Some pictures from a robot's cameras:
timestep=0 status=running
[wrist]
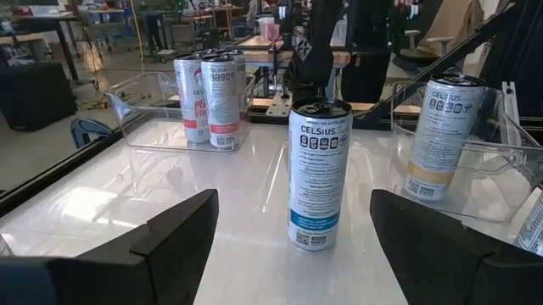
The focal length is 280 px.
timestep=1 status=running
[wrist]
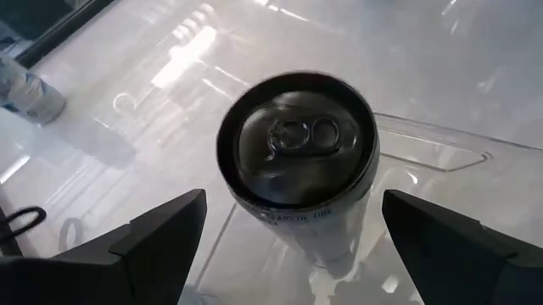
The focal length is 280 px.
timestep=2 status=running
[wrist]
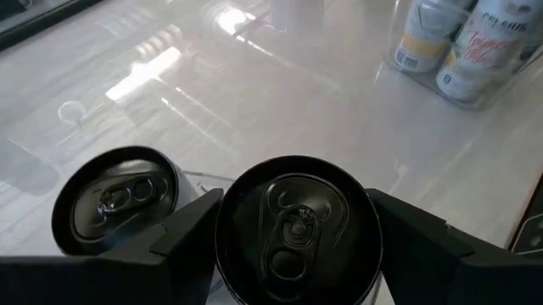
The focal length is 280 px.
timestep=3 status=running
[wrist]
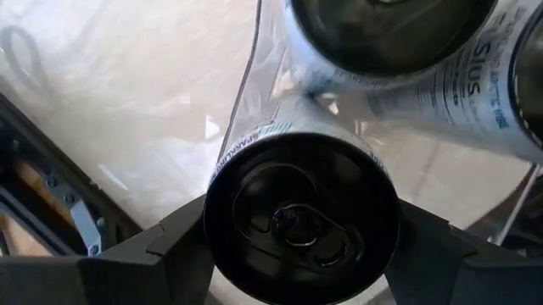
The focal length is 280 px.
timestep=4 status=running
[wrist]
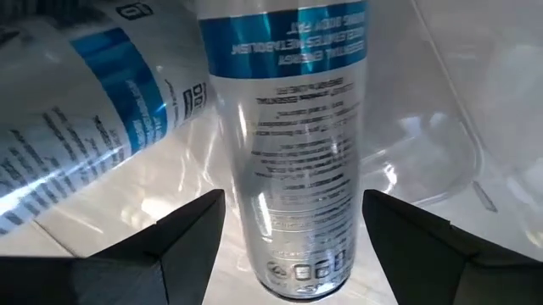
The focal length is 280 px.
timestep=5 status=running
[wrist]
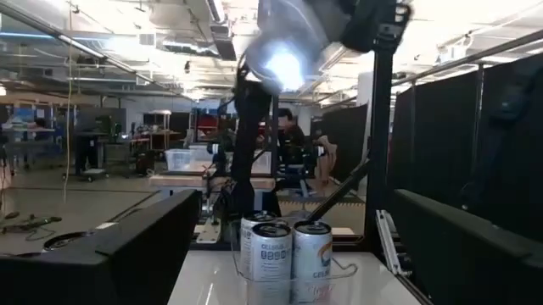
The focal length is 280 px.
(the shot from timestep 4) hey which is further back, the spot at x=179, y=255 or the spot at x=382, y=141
spot at x=382, y=141
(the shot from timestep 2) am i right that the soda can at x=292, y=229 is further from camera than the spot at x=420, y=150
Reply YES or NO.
NO.
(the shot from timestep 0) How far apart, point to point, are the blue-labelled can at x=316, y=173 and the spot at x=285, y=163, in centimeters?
21.8
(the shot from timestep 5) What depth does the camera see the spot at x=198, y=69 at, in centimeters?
530.9
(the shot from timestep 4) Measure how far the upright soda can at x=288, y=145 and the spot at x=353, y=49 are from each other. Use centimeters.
3.5
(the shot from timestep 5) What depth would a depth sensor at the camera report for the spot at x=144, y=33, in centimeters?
467.4
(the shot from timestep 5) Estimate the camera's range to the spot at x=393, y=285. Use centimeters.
54.5
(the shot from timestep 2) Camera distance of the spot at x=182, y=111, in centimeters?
35.6
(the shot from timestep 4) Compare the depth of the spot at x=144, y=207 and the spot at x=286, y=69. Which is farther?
spot at x=144, y=207
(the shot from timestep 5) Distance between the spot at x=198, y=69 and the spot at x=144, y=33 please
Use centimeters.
107.5
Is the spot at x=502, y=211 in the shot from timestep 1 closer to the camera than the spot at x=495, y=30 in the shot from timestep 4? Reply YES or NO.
NO.
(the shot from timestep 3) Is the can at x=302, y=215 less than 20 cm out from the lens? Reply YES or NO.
YES.
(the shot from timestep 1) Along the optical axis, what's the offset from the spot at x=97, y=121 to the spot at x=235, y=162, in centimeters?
-26.4
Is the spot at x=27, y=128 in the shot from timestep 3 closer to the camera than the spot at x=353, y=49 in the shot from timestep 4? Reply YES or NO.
NO.
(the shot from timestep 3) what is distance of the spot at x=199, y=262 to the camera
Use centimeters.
7.8
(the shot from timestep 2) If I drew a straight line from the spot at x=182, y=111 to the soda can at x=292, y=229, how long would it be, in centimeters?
30.3
